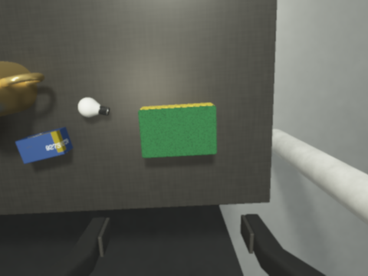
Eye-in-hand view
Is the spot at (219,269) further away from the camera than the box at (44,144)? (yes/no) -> yes
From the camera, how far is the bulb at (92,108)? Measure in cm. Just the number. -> 36.6
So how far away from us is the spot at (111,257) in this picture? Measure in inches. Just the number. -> 31.1
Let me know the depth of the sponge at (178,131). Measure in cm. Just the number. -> 36.5
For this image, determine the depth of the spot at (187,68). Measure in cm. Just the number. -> 38.3
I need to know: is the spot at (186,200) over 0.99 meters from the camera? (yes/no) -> no
